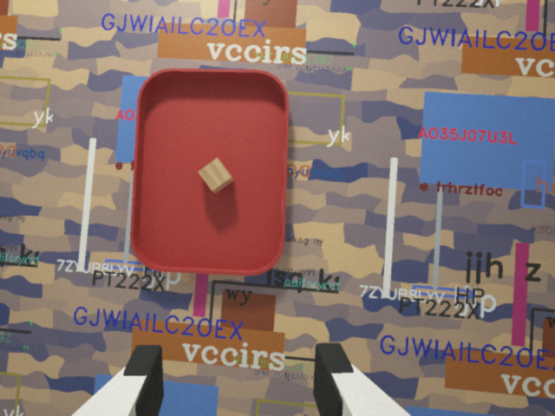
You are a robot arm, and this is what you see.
the tray near (188, 140) to the cube near (216, 175) dist (centimeters): 7.1
depth reading for the tray near (188, 140) (centimeters): 42.1
the cube near (216, 175) distance from viewpoint (centimeters): 39.1
the spot at pixel (402, 61) distance from viewpoint (centimeters): 44.1
sensor-to-spot at pixel (527, 195) distance (centimeters): 44.1
the spot at pixel (231, 16) distance to camera (centimeters): 43.3
the spot at pixel (311, 251) z-depth (centimeters): 42.5
